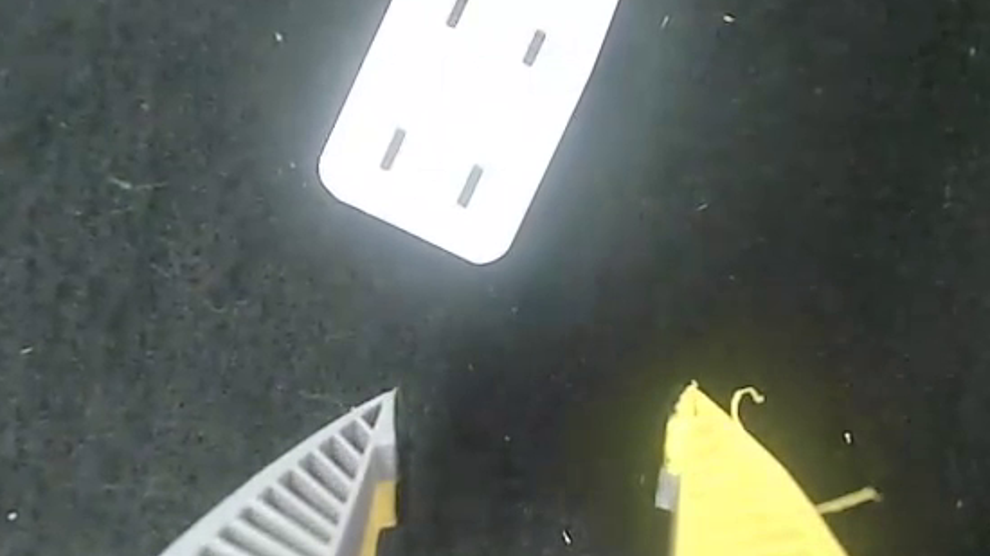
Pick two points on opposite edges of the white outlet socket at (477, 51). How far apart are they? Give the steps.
Actual size ≈ 2.9 cm
Edge pixels: (388, 10), (578, 99)
Size in pixels = sqrt((578 - 388)^2 + (99 - 10)^2) = 210 px
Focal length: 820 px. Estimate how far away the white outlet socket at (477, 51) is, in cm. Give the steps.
Distance from the camera = focal length * actual size / size in pixels = 820 * 2.9 / 210 = 11.3 cm
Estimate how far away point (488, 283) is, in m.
0.14
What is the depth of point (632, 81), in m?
0.13
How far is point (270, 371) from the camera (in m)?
0.14
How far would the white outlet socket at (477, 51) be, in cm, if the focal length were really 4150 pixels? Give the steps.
Distance from the camera = focal length * actual size / size in pixels = 4150 * 2.9 / 210 = 57.3 cm
